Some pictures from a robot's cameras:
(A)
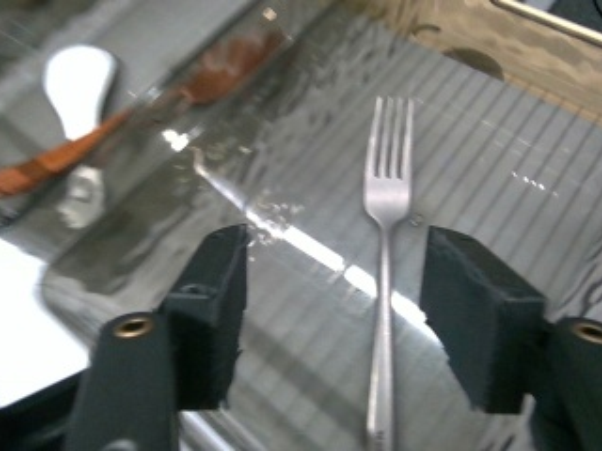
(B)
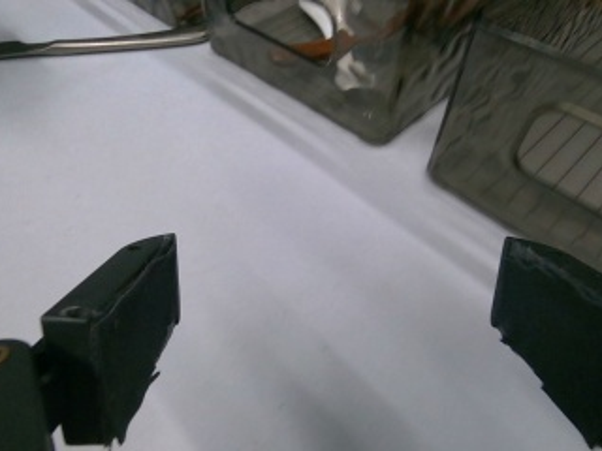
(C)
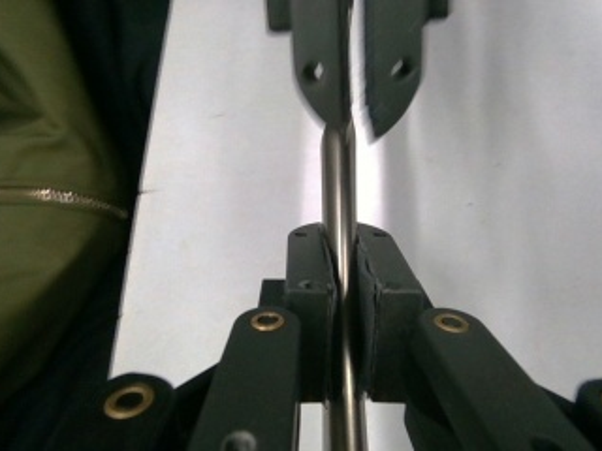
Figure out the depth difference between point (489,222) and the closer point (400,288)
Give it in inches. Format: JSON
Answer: {"estimate_in": 2.8}
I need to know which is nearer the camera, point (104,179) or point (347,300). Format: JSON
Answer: {"estimate": "point (347,300)"}
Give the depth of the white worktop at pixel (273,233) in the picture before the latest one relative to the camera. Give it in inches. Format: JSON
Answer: {"estimate_in": 7.2}
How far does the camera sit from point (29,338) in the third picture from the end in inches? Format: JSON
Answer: {"estimate_in": 7.7}
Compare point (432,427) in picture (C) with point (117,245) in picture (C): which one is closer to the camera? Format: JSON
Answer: {"estimate": "point (432,427) in picture (C)"}
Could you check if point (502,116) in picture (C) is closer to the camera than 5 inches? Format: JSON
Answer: {"estimate": false}
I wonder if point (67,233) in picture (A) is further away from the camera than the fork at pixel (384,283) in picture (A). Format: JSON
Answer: {"estimate": false}
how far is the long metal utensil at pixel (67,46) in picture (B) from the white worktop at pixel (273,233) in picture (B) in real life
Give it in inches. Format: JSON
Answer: {"estimate_in": 8.6}
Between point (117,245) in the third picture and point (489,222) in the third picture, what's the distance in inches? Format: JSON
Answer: {"estimate_in": 7.3}
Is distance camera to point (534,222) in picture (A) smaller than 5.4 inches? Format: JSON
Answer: {"estimate": false}
